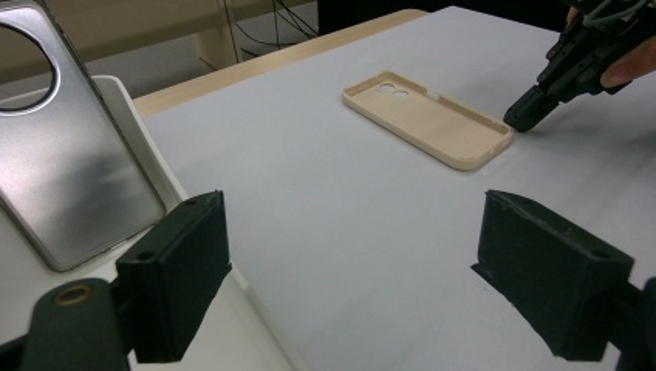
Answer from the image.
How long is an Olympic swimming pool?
50 metres
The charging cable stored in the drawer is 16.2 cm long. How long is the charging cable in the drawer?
The charging cable in the drawer is 16.2 cm long.
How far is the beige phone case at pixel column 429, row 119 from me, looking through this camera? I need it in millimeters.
around 348 mm
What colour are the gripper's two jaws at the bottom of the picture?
The gripper's two jaws are black.
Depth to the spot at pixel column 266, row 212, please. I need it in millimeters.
around 264 mm
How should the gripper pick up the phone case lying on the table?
Grip it gently by its opposite long edges so that the thin sides don't get bent or squashed.
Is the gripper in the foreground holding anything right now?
No, its two jaws are open with nothing between them.
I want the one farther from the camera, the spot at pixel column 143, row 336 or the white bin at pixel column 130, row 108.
the white bin at pixel column 130, row 108
